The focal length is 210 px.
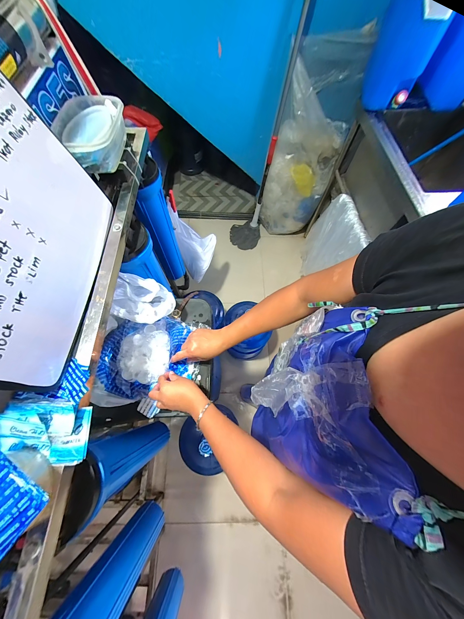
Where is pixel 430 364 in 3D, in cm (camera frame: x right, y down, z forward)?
(17.0, 4.7, 18.2)

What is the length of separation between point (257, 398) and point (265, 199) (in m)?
1.523

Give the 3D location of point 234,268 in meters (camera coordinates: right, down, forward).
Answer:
(0.020, -0.342, 1.770)

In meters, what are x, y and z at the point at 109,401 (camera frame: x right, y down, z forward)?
(-0.293, 0.221, 0.508)

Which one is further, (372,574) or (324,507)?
(324,507)

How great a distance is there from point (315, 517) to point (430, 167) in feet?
5.313

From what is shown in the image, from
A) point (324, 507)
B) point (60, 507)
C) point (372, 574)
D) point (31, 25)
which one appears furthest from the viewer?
point (31, 25)

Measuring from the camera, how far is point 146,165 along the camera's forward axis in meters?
0.590

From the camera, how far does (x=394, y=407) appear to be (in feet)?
0.632

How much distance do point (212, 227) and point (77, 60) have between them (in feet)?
4.630

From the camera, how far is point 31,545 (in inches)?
10.07

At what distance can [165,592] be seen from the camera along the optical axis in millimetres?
831

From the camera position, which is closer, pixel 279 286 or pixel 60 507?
pixel 60 507

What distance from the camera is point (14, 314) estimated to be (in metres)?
0.270

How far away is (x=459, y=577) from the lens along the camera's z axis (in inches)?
5.01

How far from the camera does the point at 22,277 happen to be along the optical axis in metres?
0.282

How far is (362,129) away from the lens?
1.046m

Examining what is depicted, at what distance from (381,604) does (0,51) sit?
74.6 cm

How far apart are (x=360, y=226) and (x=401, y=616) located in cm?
122.0

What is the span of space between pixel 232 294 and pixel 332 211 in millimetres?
975

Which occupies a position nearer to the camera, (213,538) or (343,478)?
(343,478)

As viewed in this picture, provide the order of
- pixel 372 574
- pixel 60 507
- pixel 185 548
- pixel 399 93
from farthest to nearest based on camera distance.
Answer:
1. pixel 185 548
2. pixel 399 93
3. pixel 60 507
4. pixel 372 574

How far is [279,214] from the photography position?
1553mm
